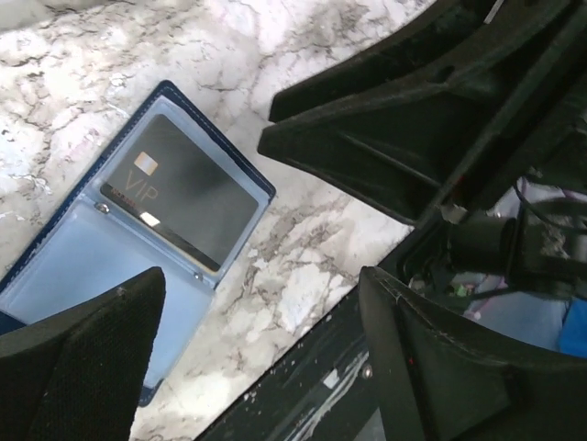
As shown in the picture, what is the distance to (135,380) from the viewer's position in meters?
0.114

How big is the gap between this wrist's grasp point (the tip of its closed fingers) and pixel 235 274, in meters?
0.122

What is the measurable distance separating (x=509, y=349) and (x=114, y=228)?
0.614ft

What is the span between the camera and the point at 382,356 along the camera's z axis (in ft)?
0.387

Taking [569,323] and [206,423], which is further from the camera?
[569,323]

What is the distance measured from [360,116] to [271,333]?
18.4cm

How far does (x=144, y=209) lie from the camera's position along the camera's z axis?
21.3cm

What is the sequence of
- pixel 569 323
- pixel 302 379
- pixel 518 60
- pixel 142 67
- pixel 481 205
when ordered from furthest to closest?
pixel 569 323
pixel 302 379
pixel 142 67
pixel 481 205
pixel 518 60

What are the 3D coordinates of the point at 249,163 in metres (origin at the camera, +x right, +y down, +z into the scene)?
(-0.029, -0.038, 0.261)

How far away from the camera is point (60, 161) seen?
0.193m

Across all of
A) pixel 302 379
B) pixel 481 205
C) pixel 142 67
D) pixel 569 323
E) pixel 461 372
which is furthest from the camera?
pixel 569 323

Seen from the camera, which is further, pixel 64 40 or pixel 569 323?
pixel 569 323

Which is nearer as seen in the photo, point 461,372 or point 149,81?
point 461,372

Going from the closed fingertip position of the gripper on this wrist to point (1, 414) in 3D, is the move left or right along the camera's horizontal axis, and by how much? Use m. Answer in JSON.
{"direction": "left", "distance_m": 0.033}

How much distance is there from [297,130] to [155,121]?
0.296 feet

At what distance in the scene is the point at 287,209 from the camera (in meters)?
0.294

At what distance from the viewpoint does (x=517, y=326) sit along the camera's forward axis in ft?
1.986

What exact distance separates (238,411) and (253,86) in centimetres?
22.3

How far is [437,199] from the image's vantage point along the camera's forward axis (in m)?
0.168

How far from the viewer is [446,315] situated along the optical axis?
97mm

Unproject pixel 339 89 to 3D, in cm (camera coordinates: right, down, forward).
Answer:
(2.1, -6.1, 18.7)

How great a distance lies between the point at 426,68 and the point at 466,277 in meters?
0.368

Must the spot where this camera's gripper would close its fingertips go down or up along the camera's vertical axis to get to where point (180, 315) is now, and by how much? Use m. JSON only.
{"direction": "down", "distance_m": 0.034}

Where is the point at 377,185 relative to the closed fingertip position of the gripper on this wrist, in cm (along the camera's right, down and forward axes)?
(5.0, -3.6, 3.3)

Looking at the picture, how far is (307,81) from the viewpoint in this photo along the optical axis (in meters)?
0.189

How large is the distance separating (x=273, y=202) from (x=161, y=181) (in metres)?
0.089

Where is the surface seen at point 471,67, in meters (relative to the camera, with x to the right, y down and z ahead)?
(0.059, -0.051, 0.133)
